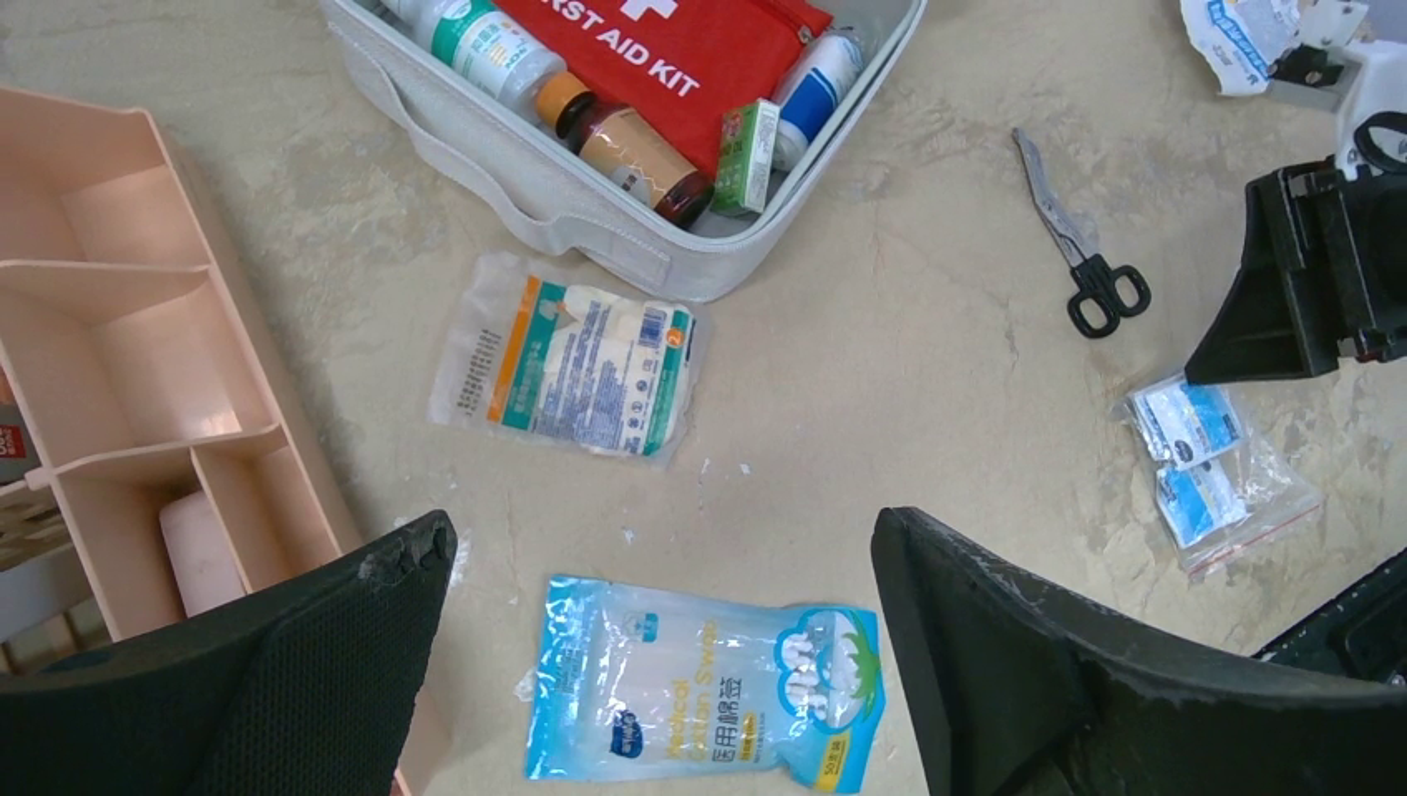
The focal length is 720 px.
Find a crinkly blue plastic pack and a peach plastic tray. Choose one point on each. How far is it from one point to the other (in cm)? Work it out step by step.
Crinkly blue plastic pack: at (696, 687), depth ≈ 34.4 cm
Peach plastic tray: at (148, 380), depth ≈ 31.3 cm
Offset in the image plane ≈ 28.4 cm
Depth offset = 34.4 - 31.3 = 3.1 cm
Total distance = √(offset in the image plane² + depth offset²) = √(28.4² + 3.1²) = 28.6 cm
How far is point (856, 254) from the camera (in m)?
0.427
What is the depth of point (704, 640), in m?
0.353
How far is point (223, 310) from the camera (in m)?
0.323
